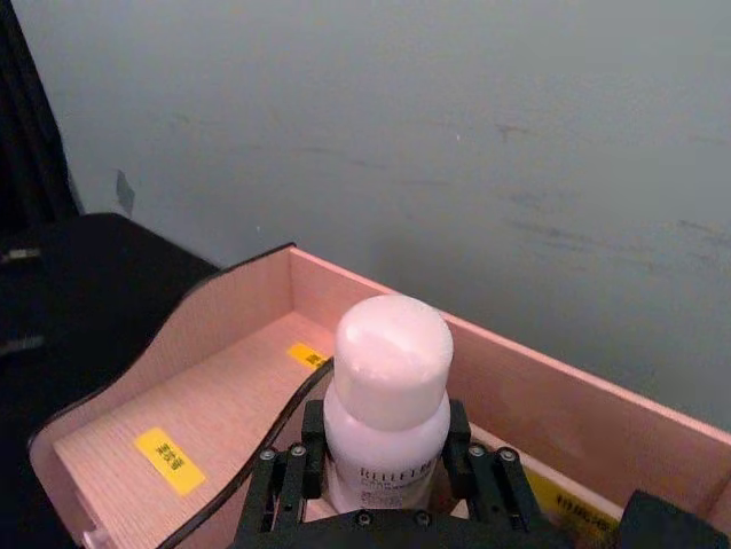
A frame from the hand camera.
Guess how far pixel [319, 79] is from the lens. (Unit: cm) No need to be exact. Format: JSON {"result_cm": 36}
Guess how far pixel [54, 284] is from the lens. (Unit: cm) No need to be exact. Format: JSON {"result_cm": 55}
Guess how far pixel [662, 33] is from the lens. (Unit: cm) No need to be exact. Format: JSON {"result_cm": 22}
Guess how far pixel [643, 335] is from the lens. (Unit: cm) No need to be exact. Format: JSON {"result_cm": 28}
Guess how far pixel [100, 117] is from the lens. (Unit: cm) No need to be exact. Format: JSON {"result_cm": 66}
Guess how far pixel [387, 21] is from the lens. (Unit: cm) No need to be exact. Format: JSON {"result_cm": 30}
